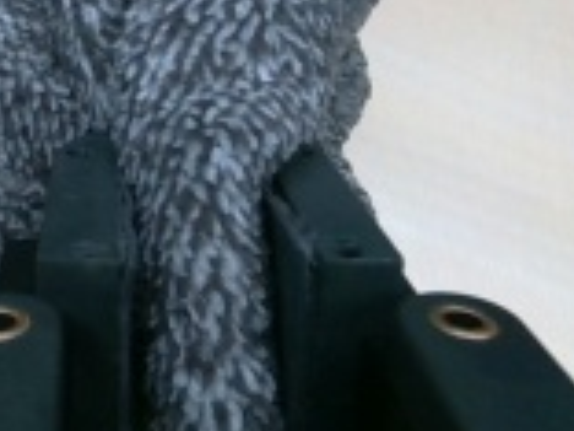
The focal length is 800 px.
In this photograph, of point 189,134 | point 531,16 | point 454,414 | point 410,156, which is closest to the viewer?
point 454,414

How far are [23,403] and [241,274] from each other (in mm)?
29

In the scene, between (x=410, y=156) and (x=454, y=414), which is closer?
(x=454, y=414)

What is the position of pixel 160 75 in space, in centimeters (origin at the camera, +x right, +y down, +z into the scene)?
(-1.4, -1.6, 8.8)

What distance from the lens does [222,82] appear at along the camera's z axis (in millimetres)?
88

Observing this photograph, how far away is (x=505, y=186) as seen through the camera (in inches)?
11.73

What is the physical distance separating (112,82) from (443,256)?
7.86 inches

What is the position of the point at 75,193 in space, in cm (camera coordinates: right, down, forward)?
(-2.2, -0.2, 8.1)

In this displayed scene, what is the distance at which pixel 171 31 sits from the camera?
3.49 inches

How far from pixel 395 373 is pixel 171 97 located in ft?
0.120

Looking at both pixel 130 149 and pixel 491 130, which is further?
pixel 491 130

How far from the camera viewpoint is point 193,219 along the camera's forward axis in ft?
0.272

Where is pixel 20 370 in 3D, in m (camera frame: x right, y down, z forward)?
(-0.021, 0.012, 0.062)

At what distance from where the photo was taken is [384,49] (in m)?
0.308

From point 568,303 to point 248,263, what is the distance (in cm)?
22.3

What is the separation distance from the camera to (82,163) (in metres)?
0.087

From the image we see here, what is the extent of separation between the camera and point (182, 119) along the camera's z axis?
86mm

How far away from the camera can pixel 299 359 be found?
78 millimetres

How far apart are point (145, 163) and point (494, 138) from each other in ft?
0.781

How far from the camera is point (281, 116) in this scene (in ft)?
0.294

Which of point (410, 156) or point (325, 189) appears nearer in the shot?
point (325, 189)

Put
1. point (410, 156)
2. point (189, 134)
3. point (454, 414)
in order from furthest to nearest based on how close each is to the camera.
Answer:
point (410, 156) → point (189, 134) → point (454, 414)
